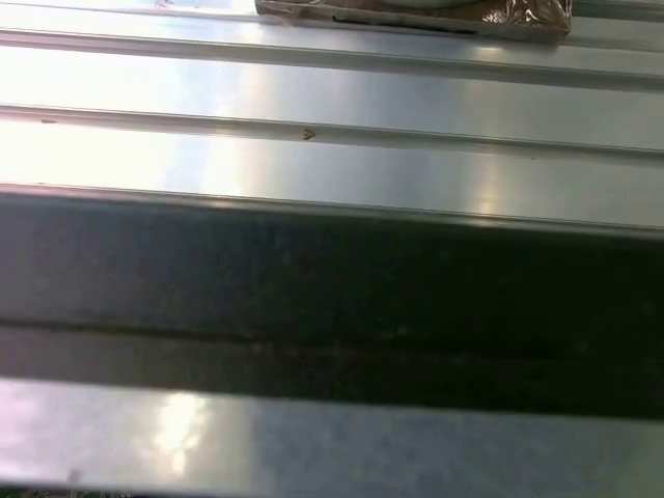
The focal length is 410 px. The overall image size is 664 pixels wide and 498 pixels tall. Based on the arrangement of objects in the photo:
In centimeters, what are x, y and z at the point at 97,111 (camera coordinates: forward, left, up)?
(20.3, 11.6, 7.1)

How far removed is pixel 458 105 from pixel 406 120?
1.09 inches

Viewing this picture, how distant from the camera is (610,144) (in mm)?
203

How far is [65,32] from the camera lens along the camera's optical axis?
8.06 inches

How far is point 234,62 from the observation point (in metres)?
0.208

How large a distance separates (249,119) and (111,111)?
0.069 m

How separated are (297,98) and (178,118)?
0.060 metres

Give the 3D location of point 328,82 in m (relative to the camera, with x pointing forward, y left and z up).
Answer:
(0.208, 0.001, 0.087)

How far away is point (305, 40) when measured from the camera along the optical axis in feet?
0.687

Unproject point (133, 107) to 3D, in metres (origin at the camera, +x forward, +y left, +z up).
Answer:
(0.204, 0.098, 0.073)

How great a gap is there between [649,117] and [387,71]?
134mm

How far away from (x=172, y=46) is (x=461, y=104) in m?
0.149

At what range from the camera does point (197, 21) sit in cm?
20.9

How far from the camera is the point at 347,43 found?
210 millimetres

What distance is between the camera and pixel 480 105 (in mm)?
206

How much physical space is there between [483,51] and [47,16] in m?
0.222

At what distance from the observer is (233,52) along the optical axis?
0.209 m

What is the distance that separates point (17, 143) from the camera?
0.665 feet
